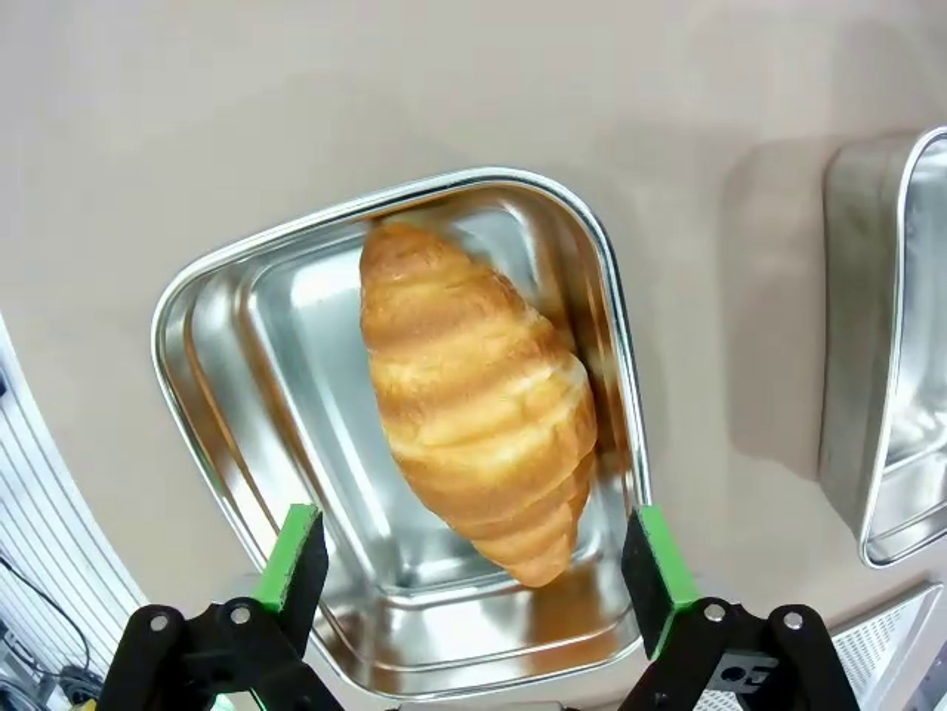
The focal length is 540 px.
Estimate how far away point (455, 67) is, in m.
0.157
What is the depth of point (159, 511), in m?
0.221
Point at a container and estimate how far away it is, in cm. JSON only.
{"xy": [222, 357], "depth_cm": 16.1}
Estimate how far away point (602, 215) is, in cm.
17.7
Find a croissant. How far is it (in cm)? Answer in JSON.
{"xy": [474, 402], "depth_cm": 15.3}
